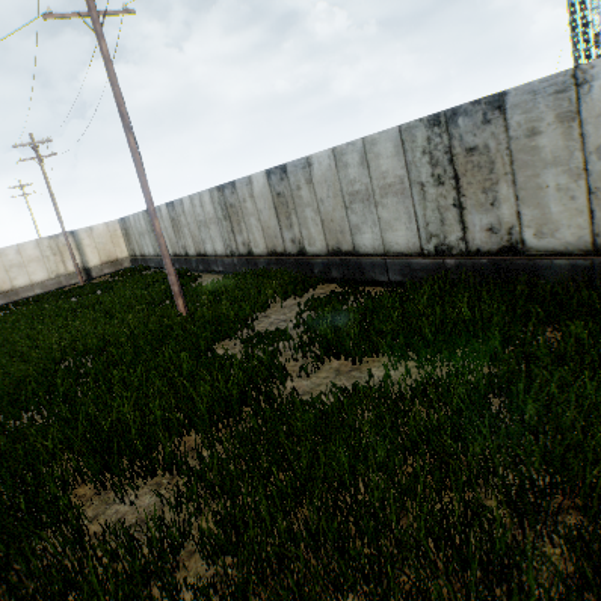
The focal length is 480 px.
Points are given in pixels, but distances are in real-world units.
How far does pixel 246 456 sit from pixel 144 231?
86.9 ft

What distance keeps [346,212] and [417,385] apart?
7.34m

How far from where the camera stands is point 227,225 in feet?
64.2

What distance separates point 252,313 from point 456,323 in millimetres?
5860

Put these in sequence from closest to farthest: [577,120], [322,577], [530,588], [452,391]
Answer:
[530,588], [322,577], [452,391], [577,120]

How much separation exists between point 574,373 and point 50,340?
14.0 m

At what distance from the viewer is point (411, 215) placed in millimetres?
11249

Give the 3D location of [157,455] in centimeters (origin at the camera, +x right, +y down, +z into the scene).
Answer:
(-186, 200, 613)

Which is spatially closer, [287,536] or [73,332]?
[287,536]

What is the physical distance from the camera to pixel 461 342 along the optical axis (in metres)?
7.68

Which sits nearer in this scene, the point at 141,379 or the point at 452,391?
the point at 452,391

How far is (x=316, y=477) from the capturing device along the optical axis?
5.22m

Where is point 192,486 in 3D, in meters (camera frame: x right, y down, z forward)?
(-1.22, 2.09, 5.35)

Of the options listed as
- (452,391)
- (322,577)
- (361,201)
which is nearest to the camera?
(322,577)

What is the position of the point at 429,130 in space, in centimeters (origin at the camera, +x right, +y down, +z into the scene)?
(261, -348, 1009)

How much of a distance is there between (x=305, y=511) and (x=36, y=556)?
114 inches

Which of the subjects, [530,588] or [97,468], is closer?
[530,588]

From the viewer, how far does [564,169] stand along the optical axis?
8235mm

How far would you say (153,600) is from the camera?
4.08 meters

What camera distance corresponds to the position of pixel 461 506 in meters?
4.55

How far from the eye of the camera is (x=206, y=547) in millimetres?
4335

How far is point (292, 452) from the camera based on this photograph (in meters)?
5.78

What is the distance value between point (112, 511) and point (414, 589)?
12.2 ft
